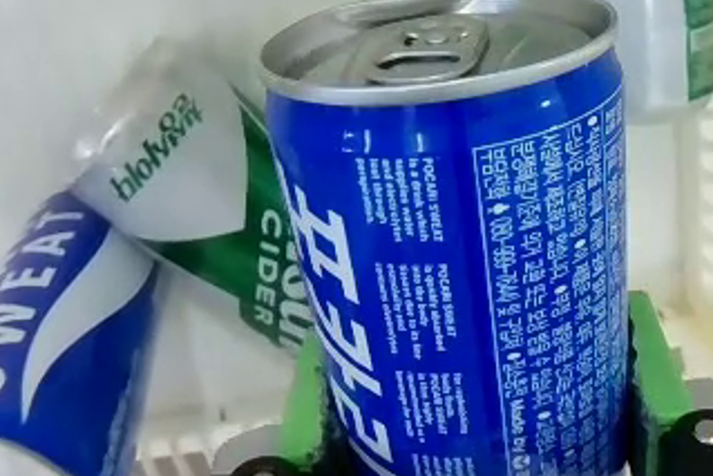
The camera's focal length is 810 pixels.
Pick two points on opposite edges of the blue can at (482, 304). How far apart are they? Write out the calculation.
Physical span ~ 4.5 cm
Endpoints: (319, 323), (627, 289)
Span in pixels = sqrt((627 - 319)**2 + (323 - 289)**2) = 310 px
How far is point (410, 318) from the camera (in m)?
0.105
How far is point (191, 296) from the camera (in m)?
0.264
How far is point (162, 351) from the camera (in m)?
0.268
